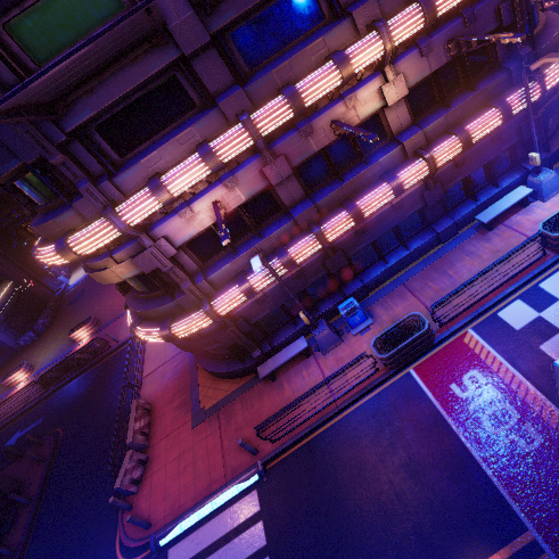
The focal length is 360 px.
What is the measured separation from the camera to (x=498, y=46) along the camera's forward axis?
41.1 ft

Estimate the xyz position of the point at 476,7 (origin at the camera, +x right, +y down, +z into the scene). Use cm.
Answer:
(677, -936, 1130)

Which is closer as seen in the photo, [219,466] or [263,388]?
[219,466]

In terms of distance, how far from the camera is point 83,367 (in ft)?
89.0

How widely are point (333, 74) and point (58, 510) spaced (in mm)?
22155

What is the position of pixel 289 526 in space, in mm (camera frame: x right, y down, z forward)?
(396, 7743, 12124)

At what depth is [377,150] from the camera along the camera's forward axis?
13662 millimetres

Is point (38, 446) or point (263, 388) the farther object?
point (38, 446)

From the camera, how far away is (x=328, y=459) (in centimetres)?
1281

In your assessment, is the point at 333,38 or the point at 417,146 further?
the point at 417,146

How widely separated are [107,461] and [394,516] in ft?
47.6

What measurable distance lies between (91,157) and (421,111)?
11.9 meters

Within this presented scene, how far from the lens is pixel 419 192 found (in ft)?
47.6

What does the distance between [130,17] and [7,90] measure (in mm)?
6066

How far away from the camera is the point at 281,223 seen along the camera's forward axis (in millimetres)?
13971

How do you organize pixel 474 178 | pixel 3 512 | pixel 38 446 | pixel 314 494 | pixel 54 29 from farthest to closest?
pixel 38 446 → pixel 3 512 → pixel 474 178 → pixel 314 494 → pixel 54 29

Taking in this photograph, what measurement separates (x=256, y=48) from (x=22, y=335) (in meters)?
36.7

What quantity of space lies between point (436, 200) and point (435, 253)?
249cm

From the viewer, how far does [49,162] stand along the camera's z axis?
1083 cm

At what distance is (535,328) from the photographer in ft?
38.0

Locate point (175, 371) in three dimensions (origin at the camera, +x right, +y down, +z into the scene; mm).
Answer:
(-5498, 4900, 20779)

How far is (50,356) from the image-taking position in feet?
103

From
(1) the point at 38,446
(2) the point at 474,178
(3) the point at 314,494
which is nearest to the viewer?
(3) the point at 314,494
